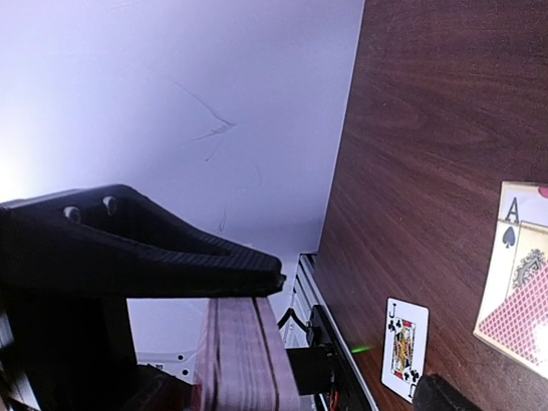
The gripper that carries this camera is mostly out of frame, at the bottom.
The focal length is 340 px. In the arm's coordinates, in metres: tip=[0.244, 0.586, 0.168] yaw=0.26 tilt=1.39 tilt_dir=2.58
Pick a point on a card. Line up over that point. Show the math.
Card: pixel (405, 322)
Spot straight below the gripper: (297, 399)
Offset right in the image ≈ -0.159 m (measured in the arm's xy plane; from this camera angle, the point appears right of the landing spot)
Offset up in the image ≈ 0.034 m
Image right, in the arm's axes = (cos(yaw), sin(yaw)) = (cos(0.26), sin(0.26)) = (0.966, 0.257)
Image up, in the arm's axes = (-sin(yaw), cos(yaw)) = (-0.257, 0.966)
Move = offset right · image right + offset up · image up = -0.159 · (0.966, 0.257) + 0.034 · (-0.257, 0.966) = (-0.162, -0.008) m
Target = tip + move = (0.244, 0.586) + (-0.162, -0.008) = (0.082, 0.578) m
Distance to move = √((-0.162)² + (-0.008)²) = 0.162 m
Lined up already (within 0.02 m)? 0.162 ≥ 0.02, so no
